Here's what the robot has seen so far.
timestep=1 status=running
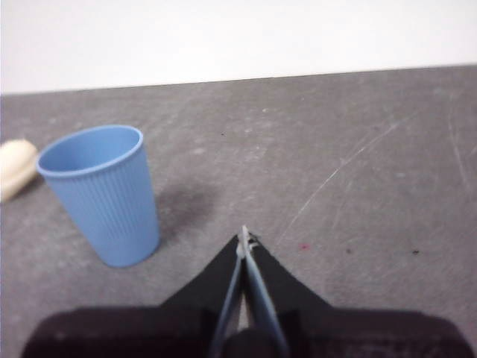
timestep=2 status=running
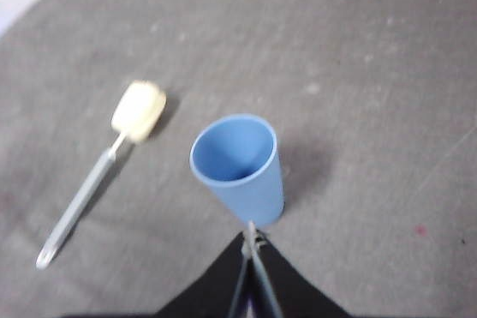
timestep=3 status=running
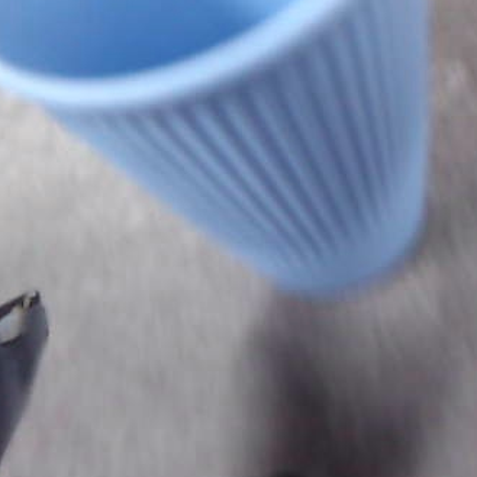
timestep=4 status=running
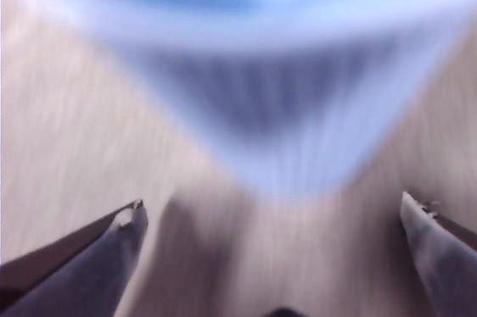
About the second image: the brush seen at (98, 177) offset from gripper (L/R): 8 inches to the left
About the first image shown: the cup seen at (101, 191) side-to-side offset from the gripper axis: 4 inches to the left
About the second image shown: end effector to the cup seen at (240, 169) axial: 11 inches
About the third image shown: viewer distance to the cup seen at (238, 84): 3 inches
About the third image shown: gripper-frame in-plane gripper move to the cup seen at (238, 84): 0 inches to the left; 2 inches up
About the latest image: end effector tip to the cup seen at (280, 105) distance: 2 inches
